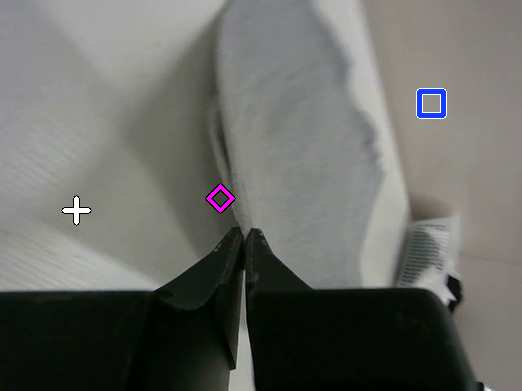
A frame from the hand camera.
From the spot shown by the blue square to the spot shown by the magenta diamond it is 48.1 cm.
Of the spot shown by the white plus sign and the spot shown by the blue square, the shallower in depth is the spot shown by the white plus sign.
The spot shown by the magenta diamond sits 29.7 cm from the camera.
